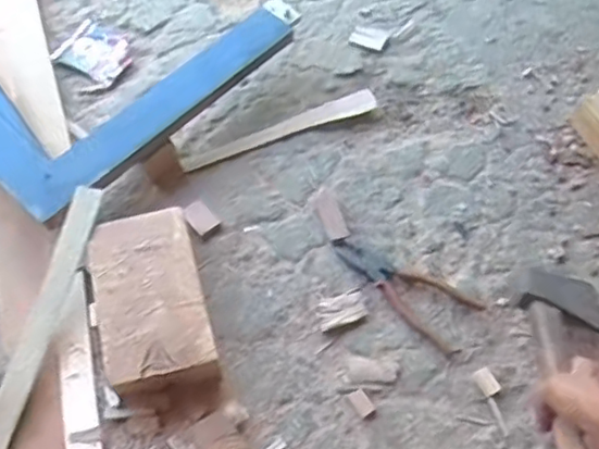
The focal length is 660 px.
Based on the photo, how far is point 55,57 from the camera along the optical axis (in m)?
1.024

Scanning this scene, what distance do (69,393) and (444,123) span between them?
0.621 meters

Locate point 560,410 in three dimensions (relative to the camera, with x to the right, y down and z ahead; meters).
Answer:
(0.246, 0.175, 0.606)

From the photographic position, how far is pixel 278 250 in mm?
865

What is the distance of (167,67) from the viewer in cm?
102.7

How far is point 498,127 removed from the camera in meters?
0.956

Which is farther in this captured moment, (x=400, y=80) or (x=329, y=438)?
(x=400, y=80)

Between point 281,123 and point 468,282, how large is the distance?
34.9 centimetres

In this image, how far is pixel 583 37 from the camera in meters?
1.028

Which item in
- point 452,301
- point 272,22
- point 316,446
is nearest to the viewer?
point 316,446

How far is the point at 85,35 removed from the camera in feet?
3.433

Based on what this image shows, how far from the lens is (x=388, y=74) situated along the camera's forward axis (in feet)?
3.299

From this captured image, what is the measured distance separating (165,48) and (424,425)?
2.226 ft

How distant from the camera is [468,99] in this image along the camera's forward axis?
38.69 inches

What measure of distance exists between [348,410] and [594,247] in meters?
0.396

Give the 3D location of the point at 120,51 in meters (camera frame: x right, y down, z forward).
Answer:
(-0.273, -0.263, 1.038)

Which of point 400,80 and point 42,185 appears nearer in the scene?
point 42,185

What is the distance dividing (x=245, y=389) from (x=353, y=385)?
0.128 meters

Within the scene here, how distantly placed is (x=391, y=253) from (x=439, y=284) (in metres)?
0.075

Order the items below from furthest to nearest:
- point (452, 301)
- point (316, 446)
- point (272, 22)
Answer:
1. point (272, 22)
2. point (452, 301)
3. point (316, 446)

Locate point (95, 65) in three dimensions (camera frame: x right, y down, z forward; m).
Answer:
(-0.305, -0.237, 1.018)

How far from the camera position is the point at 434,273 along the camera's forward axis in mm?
846

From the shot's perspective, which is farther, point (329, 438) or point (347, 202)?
point (347, 202)
